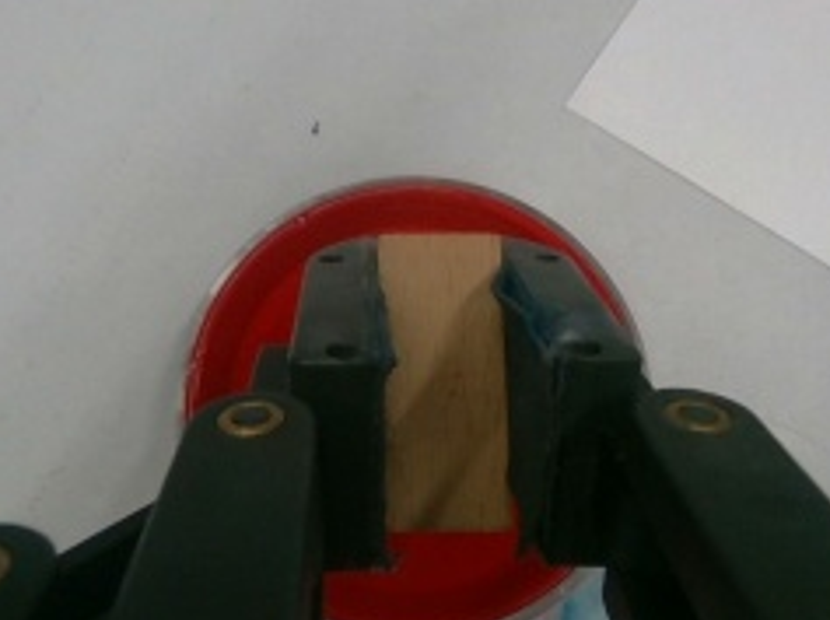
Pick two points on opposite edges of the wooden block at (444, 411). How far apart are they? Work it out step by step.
True size ≈ 3.9 cm
Edges: (439, 234), (449, 532)
Apparent size = √((449 − 439)² + (532 − 234)²) = 298 px
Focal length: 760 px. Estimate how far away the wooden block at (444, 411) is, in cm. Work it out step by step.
Distance = focal length × true size / apparent size = 760 × 3.9 / 298 = 9.9 cm
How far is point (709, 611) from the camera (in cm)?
6.2
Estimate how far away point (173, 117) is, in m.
0.15
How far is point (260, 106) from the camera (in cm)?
15.4
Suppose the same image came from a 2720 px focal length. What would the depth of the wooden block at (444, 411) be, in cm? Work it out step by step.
Distance = focal length × true size / apparent size = 2720 × 3.9 / 298 = 35.6 cm
